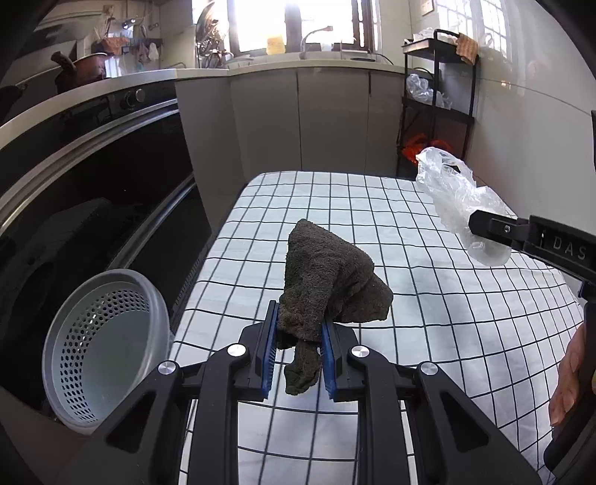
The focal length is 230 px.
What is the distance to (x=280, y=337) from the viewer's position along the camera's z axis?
0.363 feet

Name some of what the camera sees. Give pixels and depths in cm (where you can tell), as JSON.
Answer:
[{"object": "grey perforated bin", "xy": [104, 343]}, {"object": "dark grey cloth", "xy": [327, 276], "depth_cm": 11.5}, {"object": "checked table", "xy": [428, 316], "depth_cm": 23.1}, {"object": "black shelf rack", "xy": [436, 104], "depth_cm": 62.5}]

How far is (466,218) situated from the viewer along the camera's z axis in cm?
14.1

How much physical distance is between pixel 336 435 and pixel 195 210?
84.2 cm

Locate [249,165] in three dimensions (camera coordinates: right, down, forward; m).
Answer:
(-0.284, -0.484, 1.243)

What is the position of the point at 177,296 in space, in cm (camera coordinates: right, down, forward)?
(-41.8, 16.2, 69.6)

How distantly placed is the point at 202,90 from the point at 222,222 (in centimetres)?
61.6

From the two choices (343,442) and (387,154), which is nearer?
(343,442)

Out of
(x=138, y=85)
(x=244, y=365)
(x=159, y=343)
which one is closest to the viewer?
(x=244, y=365)

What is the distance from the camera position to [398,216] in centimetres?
38.5

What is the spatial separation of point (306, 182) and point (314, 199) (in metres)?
0.069

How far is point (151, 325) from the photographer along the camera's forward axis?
0.211 metres

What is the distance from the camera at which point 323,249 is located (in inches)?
4.93

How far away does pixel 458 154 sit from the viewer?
72.8 cm

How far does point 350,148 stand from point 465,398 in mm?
1238

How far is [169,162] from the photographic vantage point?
608mm

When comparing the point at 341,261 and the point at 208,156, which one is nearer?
the point at 341,261

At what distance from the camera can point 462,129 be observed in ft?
2.186
